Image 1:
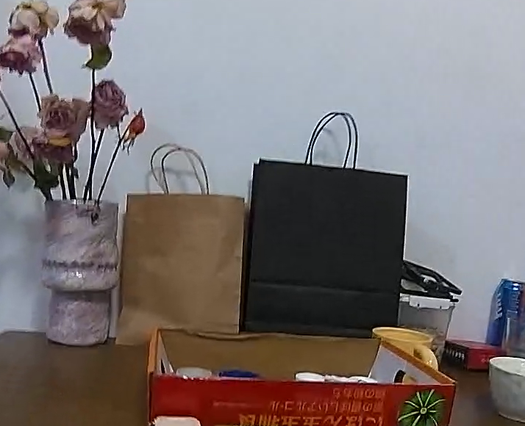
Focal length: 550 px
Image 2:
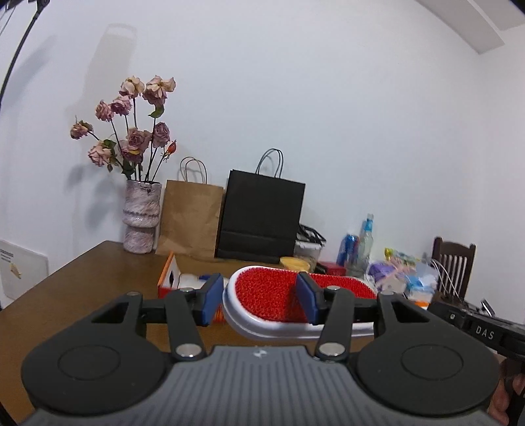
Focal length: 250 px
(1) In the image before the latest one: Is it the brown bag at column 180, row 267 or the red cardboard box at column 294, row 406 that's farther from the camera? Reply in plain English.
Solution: The brown bag is the more distant one.
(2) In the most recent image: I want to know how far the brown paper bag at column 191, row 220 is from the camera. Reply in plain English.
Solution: Estimated at 80.7 cm.
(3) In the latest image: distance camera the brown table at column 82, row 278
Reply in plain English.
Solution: Estimated at 47.0 cm.
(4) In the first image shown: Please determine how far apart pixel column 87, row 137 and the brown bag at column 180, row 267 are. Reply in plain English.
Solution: About 28.8 cm.
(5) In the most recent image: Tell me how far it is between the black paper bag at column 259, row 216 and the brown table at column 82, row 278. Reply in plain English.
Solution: roughly 56.6 cm
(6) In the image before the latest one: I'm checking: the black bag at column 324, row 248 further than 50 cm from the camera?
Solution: yes
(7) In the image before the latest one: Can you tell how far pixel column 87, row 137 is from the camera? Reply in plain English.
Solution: Its depth is about 93.6 cm.
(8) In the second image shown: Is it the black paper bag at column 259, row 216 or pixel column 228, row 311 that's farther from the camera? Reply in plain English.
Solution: The black paper bag at column 259, row 216 is the more distant one.
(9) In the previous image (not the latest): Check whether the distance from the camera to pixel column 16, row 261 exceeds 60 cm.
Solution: yes
